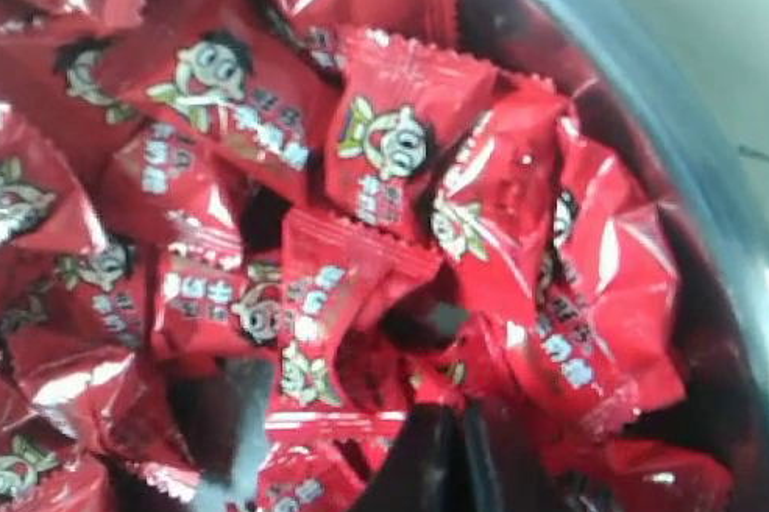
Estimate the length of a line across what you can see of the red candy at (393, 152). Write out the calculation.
Physical span: about 3.2 cm
Edge pixels: (372, 224), (425, 46)
Apparent span = sqrt((425 - 372)^2 + (224 - 46)^2) = 186 px
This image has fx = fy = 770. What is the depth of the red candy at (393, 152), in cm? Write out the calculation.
Depth = focal length * physical span / apparent span = 770 * 3.2 / 186 = 13.2 cm
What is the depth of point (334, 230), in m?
0.14
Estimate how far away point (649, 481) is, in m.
0.12
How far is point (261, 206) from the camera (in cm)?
14.4
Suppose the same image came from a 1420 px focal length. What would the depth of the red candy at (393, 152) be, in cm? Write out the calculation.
Depth = focal length * physical span / apparent span = 1420 * 3.2 / 186 = 24.4 cm
